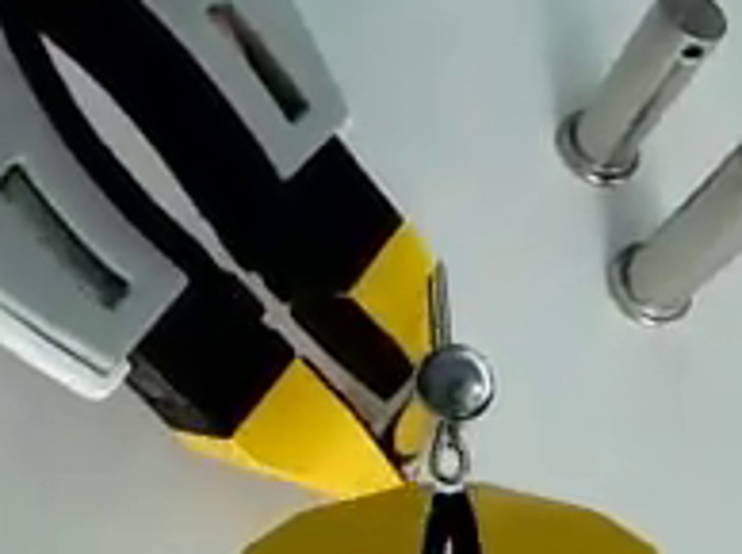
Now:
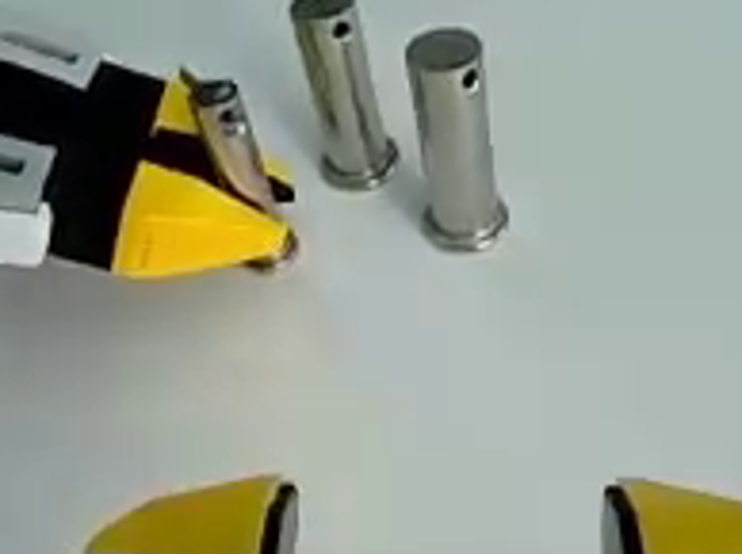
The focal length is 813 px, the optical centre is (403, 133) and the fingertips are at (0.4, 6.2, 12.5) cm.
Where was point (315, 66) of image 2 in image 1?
[639, 61]
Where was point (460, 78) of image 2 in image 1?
out of view
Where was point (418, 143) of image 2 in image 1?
[679, 203]
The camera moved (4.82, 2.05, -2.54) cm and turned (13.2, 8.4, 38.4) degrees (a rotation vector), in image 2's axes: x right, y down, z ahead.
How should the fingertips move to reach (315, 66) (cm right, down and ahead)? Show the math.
Same point in image 1: (639, 61)
Lens distortion: small
With the camera's turn undone = (639, 61) rotated by (-13.2, -8.4, -38.4) degrees = (488, 146)
Shift in x = 488 - 315 = 173 px
Pixels from centre = 488 - 403 = 85 px
Depth = (focal length · move right - pixels from centre · move ahead) / shift = (813 · 4.82 - 85 · (-2.54)) / 173 = (3918.66 - (-215.9)) / 173 = 4134.56 / 173 = 23.9 cm
Right of the camera = (x - centre x) · depth / focal length = (315 - 403) · 23.9 / 813 = -2.6 cm
Down from the camera = (y - centre y) · depth / focal length = (66 - 133) · 23.9 / 813 = -2.0 cm
Offset = (right, down, depth) - fingertips = (-2.6, -2.0, 23.9) - (0.4, 6.2, 12.5) = (-3.0, -8.2, 11.4) cm
Between the fingers? no
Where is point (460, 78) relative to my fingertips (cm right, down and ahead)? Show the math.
Same point in image 1: out of view, so can't triangulate
Depth ≈ 19.9 cm
Right of the camera = (x - centre x) · depth / focal length = (460 - 403) · 19.9 / 813 = 1.4 cm
Down from the camera = (y - centre y) · depth / focal length = (78 - 133) · 19.9 / 813 = -1.3 cm
Offset = (right, down, depth) - fingertips = (1.4, -1.3, 19.9) - (0.4, 6.2, 12.5) = (1.0, -7.5, 7.4) cm
Between the fingers? no
